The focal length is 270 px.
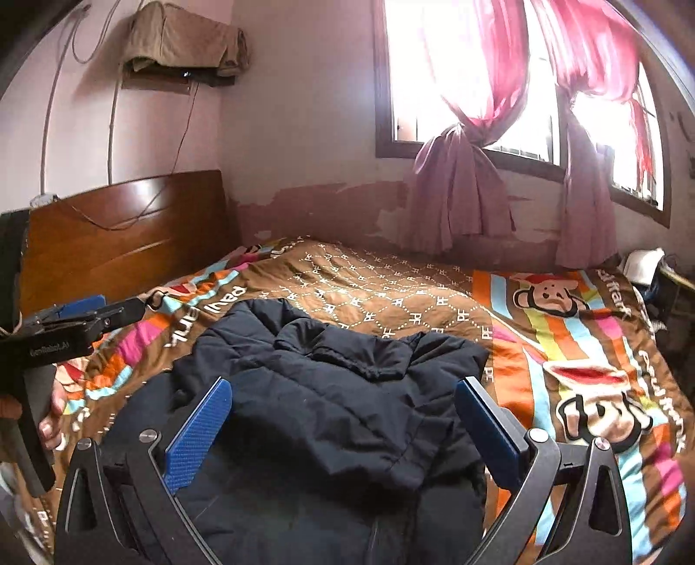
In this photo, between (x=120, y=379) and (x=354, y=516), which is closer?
(x=354, y=516)

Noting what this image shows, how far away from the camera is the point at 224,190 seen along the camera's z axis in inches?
53.36

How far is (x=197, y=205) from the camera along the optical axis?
113.3 centimetres

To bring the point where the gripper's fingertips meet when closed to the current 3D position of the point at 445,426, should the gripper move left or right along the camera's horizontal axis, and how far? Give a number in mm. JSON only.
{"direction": "right", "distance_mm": 124}

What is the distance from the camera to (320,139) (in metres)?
1.11

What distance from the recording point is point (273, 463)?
271 mm

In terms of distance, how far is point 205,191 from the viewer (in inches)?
46.01

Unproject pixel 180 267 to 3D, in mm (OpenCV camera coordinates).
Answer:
(-767, -161, 1079)

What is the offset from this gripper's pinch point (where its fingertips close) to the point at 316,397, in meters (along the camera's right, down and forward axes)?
(-0.035, 0.086, 0.197)

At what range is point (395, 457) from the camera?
10.24 inches

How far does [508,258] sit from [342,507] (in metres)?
1.17

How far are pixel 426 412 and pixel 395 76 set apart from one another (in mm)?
1301

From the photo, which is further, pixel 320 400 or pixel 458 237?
pixel 458 237

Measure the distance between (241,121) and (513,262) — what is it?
5.183 feet

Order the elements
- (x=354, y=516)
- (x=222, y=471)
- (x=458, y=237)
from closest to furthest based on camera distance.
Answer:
(x=354, y=516) → (x=222, y=471) → (x=458, y=237)

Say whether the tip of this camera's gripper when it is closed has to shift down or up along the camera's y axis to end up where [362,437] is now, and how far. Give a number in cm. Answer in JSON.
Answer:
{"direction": "down", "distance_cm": 12.4}

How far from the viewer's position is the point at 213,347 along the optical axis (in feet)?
1.36

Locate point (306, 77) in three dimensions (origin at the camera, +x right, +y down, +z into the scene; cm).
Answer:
(-18.4, -112.1, 96.8)

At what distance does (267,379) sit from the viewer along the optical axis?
1.178ft

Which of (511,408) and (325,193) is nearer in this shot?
(511,408)

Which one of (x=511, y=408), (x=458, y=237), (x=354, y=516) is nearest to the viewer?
(x=354, y=516)

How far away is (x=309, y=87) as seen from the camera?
3.253ft

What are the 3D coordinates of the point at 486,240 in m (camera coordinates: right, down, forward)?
(0.626, -0.267, 1.021)

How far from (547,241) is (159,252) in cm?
174.5

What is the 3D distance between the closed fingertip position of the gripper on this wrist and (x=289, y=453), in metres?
0.20

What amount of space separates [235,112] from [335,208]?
2.805 feet

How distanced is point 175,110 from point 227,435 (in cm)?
144.2
